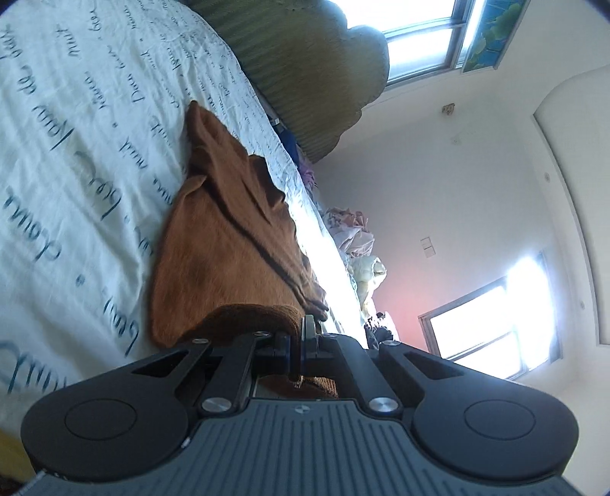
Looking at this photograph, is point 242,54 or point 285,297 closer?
point 285,297

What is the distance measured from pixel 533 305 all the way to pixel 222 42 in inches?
123.35

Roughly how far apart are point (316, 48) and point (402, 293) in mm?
2089

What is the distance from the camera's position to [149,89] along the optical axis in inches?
9.53

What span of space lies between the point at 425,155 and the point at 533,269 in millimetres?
1585

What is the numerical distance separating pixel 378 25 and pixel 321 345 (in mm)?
1703

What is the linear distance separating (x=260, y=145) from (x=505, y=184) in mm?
2611

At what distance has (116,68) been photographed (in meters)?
0.188

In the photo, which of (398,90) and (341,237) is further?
(398,90)

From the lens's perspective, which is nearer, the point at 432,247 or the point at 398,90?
the point at 398,90

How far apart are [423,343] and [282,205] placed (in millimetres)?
2377

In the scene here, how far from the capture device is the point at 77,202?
13.4 cm

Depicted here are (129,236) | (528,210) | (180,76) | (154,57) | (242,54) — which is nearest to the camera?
(129,236)

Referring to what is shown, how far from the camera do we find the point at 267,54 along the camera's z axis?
107.0 cm

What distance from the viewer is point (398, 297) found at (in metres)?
2.473

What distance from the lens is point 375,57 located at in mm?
1310

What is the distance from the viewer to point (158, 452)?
0.042 meters

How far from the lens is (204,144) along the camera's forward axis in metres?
0.306

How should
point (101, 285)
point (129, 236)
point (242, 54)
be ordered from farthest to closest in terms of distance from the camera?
point (242, 54) → point (129, 236) → point (101, 285)

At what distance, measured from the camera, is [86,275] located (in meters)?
0.128

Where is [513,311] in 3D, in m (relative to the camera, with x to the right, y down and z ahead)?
(2.085, 0.546, 2.166)

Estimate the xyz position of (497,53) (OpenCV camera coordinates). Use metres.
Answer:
(1.558, -1.595, 1.390)

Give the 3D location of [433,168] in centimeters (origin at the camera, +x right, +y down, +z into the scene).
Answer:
(124.7, -81.3, 237.8)
